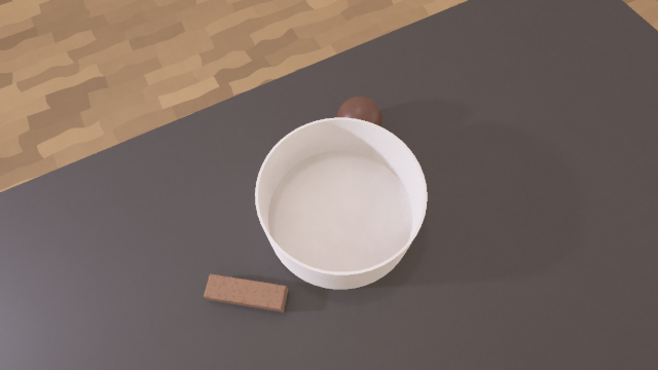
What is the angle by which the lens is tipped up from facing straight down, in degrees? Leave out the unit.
25
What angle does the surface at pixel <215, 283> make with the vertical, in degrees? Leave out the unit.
90
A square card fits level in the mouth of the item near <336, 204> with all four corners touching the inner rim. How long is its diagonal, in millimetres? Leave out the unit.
120
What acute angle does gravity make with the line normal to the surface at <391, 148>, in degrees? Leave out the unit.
90
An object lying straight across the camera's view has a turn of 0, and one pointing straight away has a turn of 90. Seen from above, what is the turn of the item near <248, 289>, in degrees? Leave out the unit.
9
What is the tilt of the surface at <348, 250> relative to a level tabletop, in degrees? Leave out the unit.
0
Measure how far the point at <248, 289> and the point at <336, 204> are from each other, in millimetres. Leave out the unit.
99
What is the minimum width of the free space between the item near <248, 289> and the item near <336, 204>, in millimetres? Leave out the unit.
12
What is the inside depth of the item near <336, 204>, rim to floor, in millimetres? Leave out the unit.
49
